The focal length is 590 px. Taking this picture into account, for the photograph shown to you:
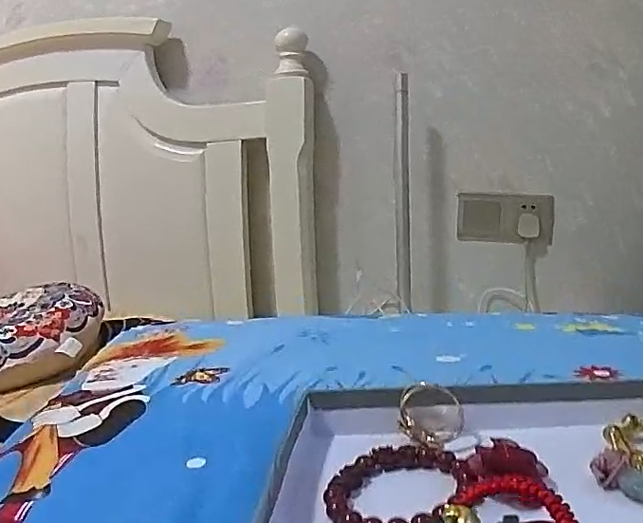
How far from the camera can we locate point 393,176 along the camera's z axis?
41.76 inches

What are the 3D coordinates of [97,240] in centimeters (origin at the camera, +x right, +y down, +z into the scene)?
(-46.9, -6.2, 116.0)

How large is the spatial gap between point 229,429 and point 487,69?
84.2cm

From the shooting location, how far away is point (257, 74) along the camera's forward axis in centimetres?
108.2

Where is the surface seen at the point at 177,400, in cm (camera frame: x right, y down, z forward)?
(-11.6, 10.2, 44.3)

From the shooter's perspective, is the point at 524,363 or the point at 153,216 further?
the point at 153,216

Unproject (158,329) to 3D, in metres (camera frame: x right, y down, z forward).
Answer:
(-0.179, 0.066, 0.620)

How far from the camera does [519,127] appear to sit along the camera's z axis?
1002mm

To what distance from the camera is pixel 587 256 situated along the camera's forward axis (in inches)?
39.81

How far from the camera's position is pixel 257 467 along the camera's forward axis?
33.4 centimetres

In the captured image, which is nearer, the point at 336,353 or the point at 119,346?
the point at 336,353

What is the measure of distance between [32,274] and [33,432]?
92.4 cm

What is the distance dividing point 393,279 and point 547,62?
0.497m

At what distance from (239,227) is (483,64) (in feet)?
1.728

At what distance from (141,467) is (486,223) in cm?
83.3

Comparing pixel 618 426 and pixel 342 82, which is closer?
pixel 618 426

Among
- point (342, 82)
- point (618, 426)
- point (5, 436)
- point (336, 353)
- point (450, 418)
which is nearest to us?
point (618, 426)

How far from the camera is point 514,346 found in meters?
0.496

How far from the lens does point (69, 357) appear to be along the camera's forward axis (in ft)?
2.589

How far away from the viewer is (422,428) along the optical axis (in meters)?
0.334

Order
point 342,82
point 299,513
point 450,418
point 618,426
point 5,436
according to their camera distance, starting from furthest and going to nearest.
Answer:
1. point 342,82
2. point 5,436
3. point 450,418
4. point 618,426
5. point 299,513

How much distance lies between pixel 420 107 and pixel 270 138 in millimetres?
270

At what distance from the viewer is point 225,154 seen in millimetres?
1065
